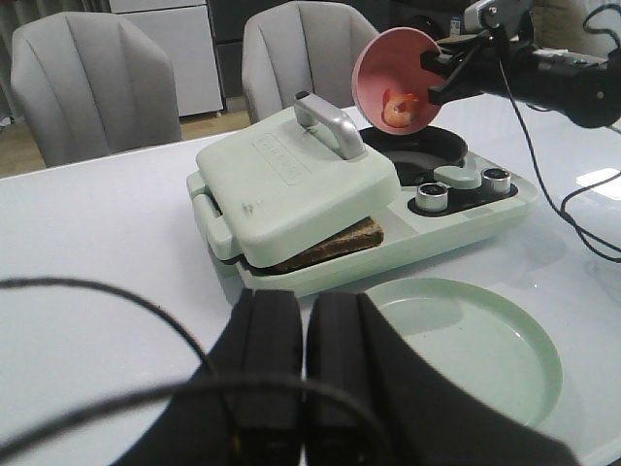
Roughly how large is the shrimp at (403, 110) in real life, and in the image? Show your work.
Actual span ≈ 4.4 cm
Opposite edges: (384, 106), (416, 113)
Span in the image = √((416 - 384)² + (113 - 106)²) = 33 px
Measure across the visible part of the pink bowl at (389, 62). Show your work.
Actual span ≈ 13.3 cm
Opposite edges: (398, 27), (398, 134)
Span in the image = 134 - 27 = 107 px
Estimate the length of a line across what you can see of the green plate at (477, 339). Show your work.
Actual span ≈ 16.6 cm
Opposite edges: (396, 280), (558, 396)
Span in the image = √((558 - 396)² + (396 - 280)²) = 199 px
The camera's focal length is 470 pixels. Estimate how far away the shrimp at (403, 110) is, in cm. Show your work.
Distance from the camera = focal length × actual span / span in the image = 470 × 4.4 / 33 = 62.7 cm
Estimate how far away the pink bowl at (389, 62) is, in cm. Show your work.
Distance from the camera = focal length × actual span / span in the image = 470 × 13.3 / 107 = 58.4 cm
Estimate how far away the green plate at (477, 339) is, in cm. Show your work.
Distance from the camera = focal length × actual span / span in the image = 470 × 16.6 / 199 = 39.2 cm
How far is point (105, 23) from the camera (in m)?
1.570
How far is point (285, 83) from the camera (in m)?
1.412
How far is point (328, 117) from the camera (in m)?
0.474
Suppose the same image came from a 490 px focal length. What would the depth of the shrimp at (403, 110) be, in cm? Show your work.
Distance from the camera = focal length × actual span / span in the image = 490 × 4.4 / 33 = 65.3 cm
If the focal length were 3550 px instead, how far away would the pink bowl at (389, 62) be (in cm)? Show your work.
Distance from the camera = focal length × actual span / span in the image = 3550 × 13.3 / 107 = 441.3 cm
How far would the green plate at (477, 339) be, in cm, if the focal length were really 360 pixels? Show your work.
Distance from the camera = focal length × actual span / span in the image = 360 × 16.6 / 199 = 30.0 cm
